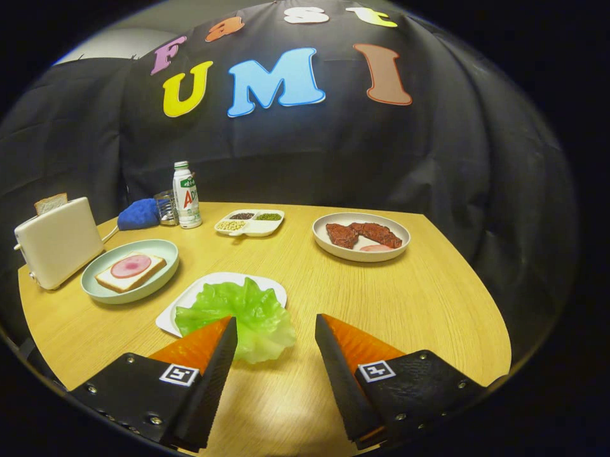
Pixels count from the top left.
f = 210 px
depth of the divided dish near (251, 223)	50.1 centimeters.
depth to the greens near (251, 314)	15.6 centimeters.
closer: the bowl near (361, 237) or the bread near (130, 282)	The bread.
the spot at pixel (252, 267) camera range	33.8 centimeters.
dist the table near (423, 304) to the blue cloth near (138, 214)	72.8 centimeters.
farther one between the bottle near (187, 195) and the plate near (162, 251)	The bottle.
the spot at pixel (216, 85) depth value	57.1 centimeters.
